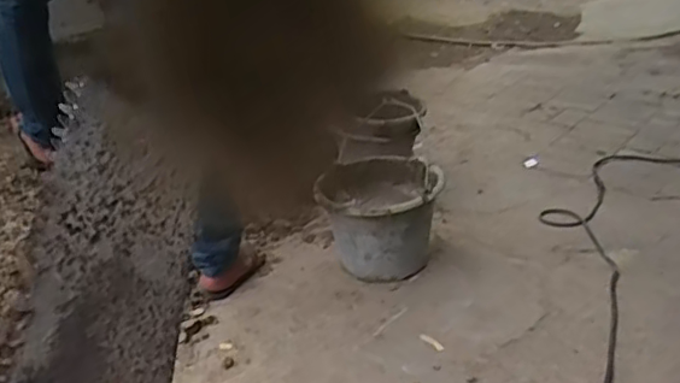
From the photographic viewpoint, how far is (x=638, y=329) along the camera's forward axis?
121.1 centimetres

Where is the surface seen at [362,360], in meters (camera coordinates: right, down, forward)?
(0.040, 0.300, 1.211)

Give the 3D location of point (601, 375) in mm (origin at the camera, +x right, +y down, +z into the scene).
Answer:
(435, 306, 1138)

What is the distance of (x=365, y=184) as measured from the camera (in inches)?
61.05

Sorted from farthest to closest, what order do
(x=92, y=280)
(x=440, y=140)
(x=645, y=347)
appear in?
(x=440, y=140), (x=645, y=347), (x=92, y=280)

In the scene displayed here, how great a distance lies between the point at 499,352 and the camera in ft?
4.008

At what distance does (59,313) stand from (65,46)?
1779mm

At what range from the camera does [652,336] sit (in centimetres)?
117.3

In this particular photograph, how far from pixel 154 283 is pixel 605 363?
106.6cm

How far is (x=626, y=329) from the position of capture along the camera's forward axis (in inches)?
48.40

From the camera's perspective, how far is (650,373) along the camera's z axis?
1111 mm

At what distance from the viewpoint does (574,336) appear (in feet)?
4.067

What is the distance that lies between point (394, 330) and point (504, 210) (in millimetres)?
672

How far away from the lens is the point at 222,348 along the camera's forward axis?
1270 mm

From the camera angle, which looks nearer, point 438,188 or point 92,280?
point 92,280

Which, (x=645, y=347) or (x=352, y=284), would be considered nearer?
(x=645, y=347)

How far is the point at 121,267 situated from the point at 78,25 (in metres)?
1.753

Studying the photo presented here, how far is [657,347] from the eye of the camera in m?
1.152

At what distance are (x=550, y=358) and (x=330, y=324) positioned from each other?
41.0 cm

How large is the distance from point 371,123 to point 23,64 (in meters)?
0.821

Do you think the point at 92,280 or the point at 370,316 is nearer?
the point at 92,280

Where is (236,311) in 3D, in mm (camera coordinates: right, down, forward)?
(-207, 241, 1372)

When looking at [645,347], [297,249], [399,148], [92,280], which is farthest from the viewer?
[399,148]
